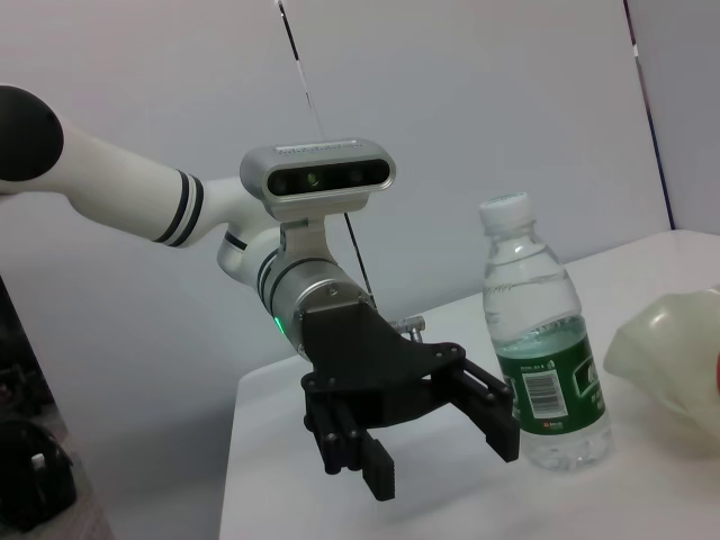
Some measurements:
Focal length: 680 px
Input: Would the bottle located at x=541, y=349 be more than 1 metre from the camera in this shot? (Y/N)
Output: N
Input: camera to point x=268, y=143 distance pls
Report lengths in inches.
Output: 33.0 inches
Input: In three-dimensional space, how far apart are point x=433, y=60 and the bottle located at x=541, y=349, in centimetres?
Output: 51.4 centimetres
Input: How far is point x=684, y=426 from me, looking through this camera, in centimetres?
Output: 43.3 centimetres
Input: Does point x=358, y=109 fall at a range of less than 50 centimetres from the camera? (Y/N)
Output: N
